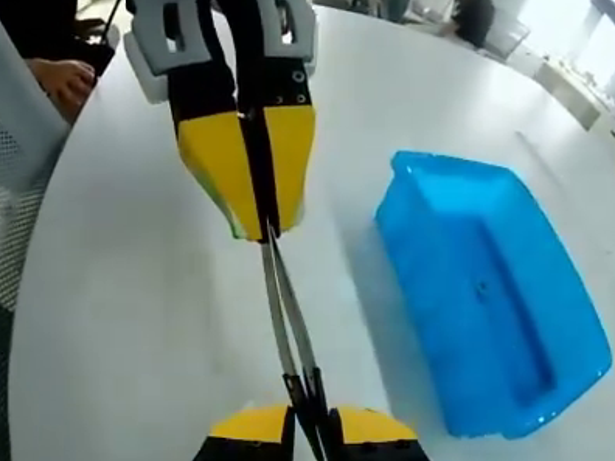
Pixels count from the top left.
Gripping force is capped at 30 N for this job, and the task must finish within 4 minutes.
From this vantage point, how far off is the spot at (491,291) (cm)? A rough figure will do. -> 21
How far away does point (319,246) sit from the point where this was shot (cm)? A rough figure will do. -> 20
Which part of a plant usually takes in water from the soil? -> The roots
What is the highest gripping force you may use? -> 30 N
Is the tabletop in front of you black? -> No, the tabletop is white.
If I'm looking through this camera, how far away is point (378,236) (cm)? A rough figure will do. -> 21
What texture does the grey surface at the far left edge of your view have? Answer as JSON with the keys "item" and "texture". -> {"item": "grey surface at the left edge", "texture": "mesh"}
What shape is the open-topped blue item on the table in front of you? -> Rectangular with rounded corners
